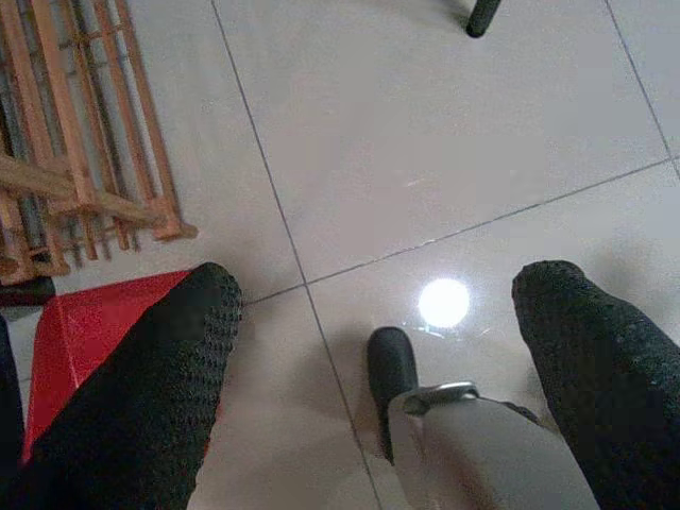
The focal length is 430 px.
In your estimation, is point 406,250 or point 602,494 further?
point 406,250

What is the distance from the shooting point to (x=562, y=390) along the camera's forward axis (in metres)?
0.080

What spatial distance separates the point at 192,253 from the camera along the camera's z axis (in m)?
0.644

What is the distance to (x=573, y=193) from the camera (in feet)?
2.058

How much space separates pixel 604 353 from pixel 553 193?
628 mm

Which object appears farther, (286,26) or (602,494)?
(286,26)

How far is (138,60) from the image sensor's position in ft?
2.131

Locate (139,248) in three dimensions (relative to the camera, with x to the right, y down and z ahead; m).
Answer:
(-0.307, -0.009, 0.649)

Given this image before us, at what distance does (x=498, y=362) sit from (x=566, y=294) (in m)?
0.579

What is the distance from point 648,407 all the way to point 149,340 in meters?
0.076

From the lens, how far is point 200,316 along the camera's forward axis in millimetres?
78

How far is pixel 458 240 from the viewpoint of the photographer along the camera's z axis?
628 millimetres

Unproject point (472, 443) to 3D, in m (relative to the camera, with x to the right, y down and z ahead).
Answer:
(0.067, 0.097, 0.218)

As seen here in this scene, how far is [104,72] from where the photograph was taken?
2.149 feet

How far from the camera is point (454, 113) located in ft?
2.083

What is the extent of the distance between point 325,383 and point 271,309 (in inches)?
5.25

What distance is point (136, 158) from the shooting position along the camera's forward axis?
645 millimetres

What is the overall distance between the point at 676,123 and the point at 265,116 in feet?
2.008

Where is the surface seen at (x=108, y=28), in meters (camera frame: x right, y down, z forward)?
(-0.354, -0.344, 0.645)

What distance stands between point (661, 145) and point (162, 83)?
754 millimetres

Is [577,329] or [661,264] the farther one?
[661,264]
